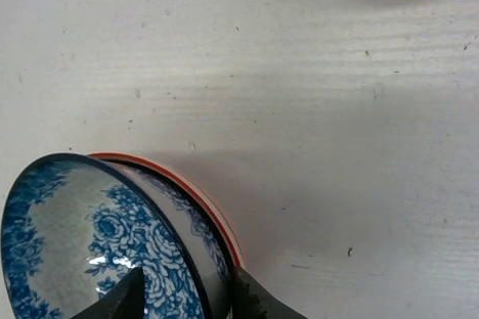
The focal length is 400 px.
How far does the hand have to reach forward to get level with the blue-flowered bowl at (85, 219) (metres)? Format: JSON -> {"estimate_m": 0.044}
Lateral offset direction of the blue-flowered bowl relative to the TCP: left or right? Format: JSON -> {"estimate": "left"}
